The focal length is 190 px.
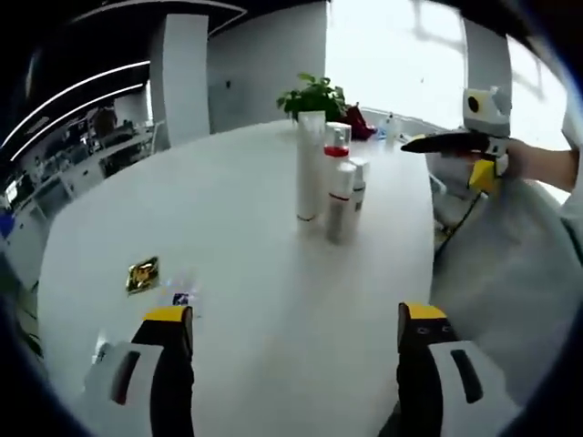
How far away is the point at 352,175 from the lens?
238 millimetres

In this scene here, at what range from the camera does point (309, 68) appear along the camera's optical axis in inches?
78.09

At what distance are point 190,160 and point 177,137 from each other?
2231 millimetres

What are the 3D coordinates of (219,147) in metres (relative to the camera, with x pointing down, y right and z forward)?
(-0.324, -0.344, 0.788)

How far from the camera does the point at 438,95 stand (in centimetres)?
138.9

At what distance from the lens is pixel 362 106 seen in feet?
6.58

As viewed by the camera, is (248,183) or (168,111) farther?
(168,111)

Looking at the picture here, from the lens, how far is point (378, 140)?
101.5cm

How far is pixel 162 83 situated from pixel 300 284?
294.1cm

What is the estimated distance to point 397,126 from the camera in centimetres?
118.3

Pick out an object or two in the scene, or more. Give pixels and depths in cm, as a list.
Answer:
- tall white tube [310, 168]: 24.7 cm
- potted plant [314, 96]: 80.9 cm
- white table [228, 218]: 34.6 cm
- gold foil packet [142, 273]: 22.1 cm
- red collar [336, 152]: 27.8 cm

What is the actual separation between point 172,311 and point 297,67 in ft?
9.42

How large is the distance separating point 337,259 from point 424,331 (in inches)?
8.21

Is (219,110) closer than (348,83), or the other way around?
(348,83)

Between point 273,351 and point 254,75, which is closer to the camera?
point 273,351

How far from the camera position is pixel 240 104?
2.73 metres

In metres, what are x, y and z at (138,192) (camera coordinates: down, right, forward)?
(-0.079, -0.479, 0.442)

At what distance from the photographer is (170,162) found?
655mm
